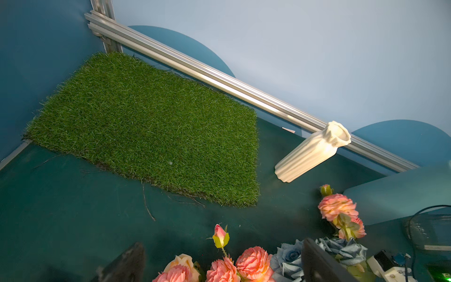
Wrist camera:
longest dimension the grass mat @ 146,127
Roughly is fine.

19 inches

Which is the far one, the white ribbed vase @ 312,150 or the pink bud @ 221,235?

the white ribbed vase

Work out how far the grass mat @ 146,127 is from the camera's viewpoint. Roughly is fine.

14 inches

